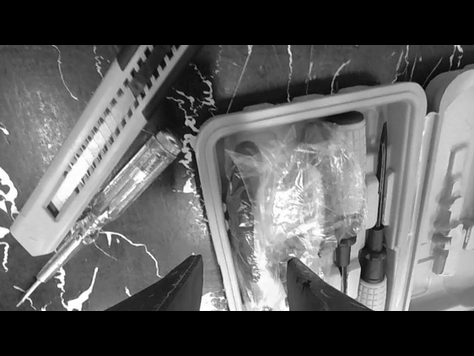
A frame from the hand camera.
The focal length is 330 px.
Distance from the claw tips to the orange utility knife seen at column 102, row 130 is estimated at 8.7 cm.
